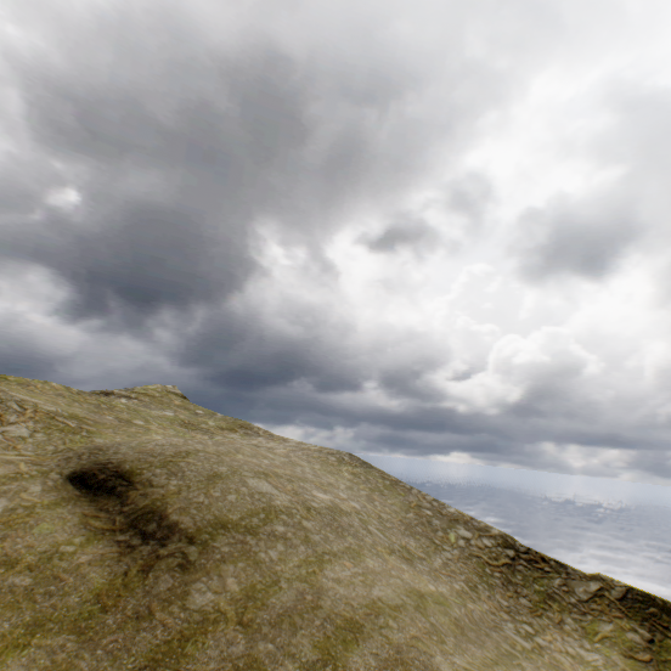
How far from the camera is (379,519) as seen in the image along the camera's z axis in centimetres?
2466

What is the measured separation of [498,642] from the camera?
16501 mm

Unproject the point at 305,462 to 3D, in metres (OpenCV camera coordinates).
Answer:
(-2.37, 10.30, 30.21)

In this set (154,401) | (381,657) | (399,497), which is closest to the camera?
(381,657)

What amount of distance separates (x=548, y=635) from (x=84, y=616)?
2315 cm

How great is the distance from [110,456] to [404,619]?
1616 cm

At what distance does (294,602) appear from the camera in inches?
465

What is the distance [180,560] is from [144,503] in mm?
3993

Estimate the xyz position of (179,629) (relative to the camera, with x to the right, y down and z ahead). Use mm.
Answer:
(-4265, 8085, 10112)

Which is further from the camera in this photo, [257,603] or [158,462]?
[158,462]

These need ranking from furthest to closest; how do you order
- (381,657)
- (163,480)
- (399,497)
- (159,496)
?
(399,497)
(163,480)
(159,496)
(381,657)

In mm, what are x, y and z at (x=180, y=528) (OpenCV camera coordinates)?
(-5824, 7344, 14147)

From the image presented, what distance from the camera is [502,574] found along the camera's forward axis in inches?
988

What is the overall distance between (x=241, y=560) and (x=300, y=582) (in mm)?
2228

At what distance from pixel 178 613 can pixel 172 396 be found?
140ft

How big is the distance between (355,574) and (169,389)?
46.0m

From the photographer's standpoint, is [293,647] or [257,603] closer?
[293,647]

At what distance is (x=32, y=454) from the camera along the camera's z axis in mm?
19995

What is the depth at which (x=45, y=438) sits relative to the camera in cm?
2210

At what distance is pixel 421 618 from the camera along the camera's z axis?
43.3 ft

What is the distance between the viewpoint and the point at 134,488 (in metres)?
16.6

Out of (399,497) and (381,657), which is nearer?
(381,657)

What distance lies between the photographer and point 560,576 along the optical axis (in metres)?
25.6
